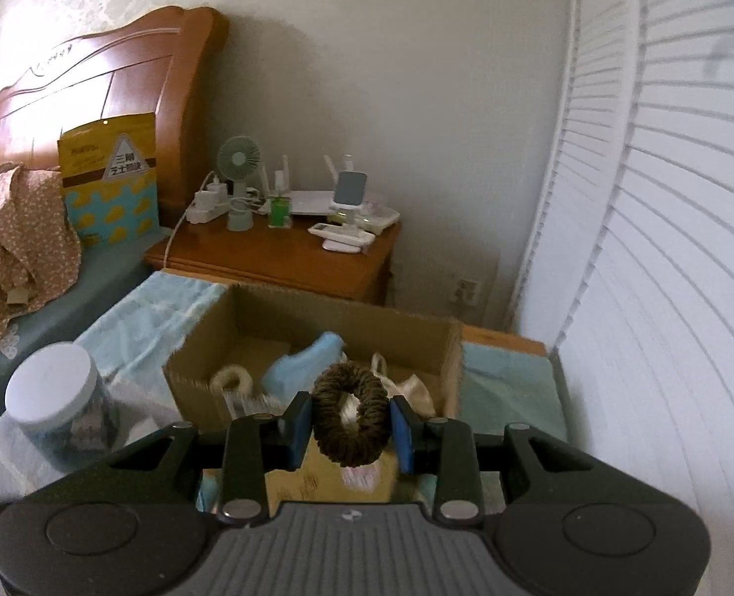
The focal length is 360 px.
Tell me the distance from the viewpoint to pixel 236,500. 2.2 inches
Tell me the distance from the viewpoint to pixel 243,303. 14.2 inches
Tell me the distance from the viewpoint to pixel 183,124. 29.2 inches
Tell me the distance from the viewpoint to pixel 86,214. 26.3 inches
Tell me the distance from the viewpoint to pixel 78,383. 8.7 inches
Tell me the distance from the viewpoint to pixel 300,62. 31.3 inches
